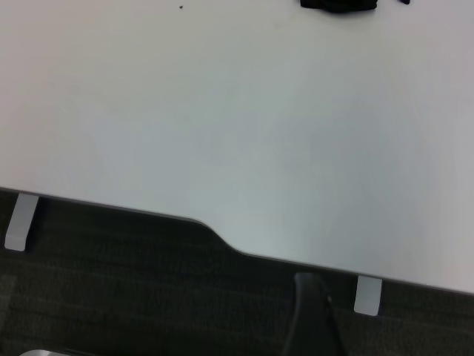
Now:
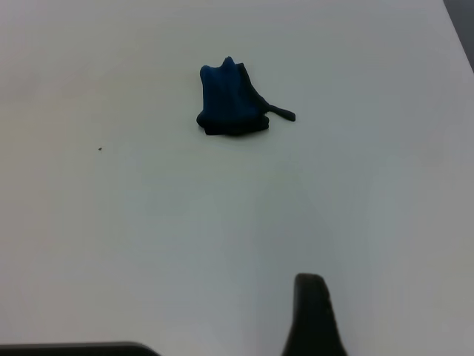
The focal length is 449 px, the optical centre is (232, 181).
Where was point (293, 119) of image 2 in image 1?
[408, 2]
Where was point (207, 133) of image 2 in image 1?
[303, 6]
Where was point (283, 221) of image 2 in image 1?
[372, 123]
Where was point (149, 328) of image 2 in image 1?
[214, 210]
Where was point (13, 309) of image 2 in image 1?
[85, 168]
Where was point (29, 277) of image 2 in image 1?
[102, 138]
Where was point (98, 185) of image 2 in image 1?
[175, 51]
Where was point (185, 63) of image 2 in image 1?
out of view
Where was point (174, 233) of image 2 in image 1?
[250, 118]
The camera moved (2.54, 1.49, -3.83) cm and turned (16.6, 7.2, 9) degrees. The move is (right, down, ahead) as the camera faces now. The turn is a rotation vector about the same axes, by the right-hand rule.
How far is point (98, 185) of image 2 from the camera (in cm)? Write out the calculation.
Same point in image 1: (175, 51)
Lens distortion: small
Without the rotation = (175, 51) rotated by (-16.6, -7.2, -9) degrees = (110, 197)
Disparity in x = 110 - 98 = 12 px
Pixels from centre = 110 - 232 = -122 px
Depth = (focal length · move right - pixels from centre · move ahead) / disparity = (449 · 2.54 - (-122) · (-3.83)) / 12 = (1140.46 - 467.26) / 12 = 673.2 / 12 = 56.1 cm
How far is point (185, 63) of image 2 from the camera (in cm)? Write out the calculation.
Same point in image 1: out of view, so can't triangulate
Depth ≈ 66.3 cm
